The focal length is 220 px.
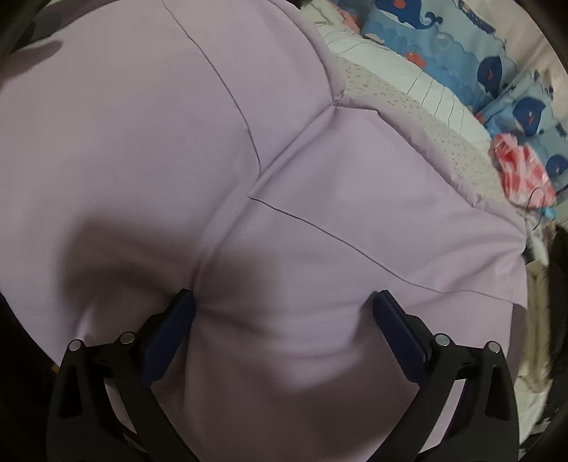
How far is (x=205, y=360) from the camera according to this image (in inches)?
3.74

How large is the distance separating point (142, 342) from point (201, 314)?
0.044 metres

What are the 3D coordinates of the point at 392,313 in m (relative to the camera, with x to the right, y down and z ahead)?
(0.052, 0.039, 0.091)

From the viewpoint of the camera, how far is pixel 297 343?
4.18 inches

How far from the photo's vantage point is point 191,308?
103 mm

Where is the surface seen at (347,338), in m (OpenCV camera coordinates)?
(0.036, 0.060, 0.111)

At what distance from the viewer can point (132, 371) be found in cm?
4.8

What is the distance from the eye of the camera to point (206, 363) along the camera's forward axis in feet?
0.309

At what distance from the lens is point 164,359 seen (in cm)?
7.1

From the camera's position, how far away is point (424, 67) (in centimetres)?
60.5

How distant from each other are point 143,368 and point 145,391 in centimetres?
1.7

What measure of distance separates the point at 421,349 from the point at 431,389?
0.024 meters

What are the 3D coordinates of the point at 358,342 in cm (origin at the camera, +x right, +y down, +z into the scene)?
(4.3, 6.3, 11.0)

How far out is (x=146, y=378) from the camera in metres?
0.053

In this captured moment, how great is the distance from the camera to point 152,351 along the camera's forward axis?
6.4cm
